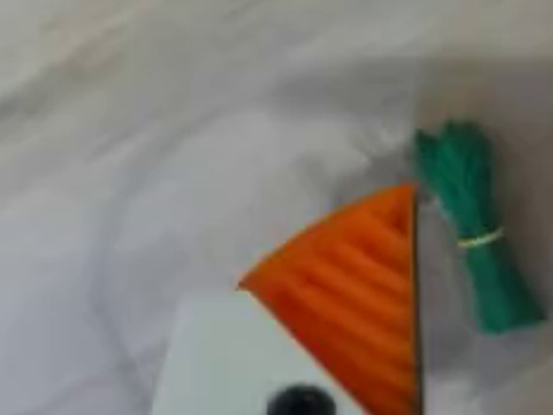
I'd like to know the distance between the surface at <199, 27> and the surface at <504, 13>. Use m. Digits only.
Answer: 0.144
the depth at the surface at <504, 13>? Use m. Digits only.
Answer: 0.397
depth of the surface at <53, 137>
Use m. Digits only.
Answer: 0.431
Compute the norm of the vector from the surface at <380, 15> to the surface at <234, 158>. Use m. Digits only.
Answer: 0.096
